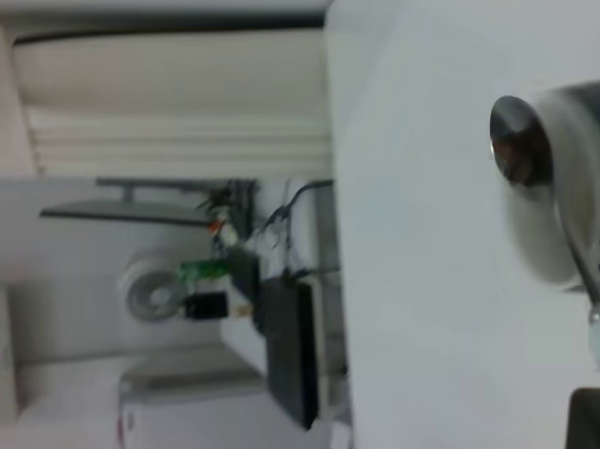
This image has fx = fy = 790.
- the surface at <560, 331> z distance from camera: 47 cm
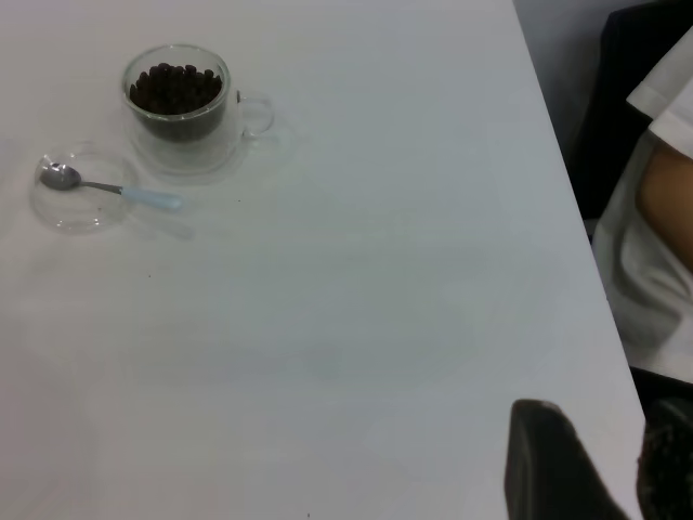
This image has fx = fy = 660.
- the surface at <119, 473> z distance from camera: 45 cm
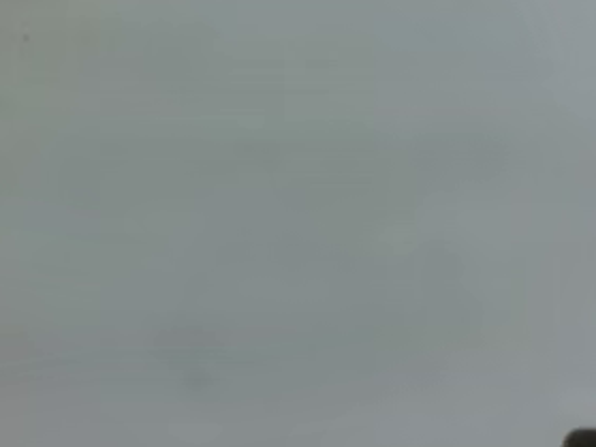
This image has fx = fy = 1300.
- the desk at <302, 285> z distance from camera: 52 cm
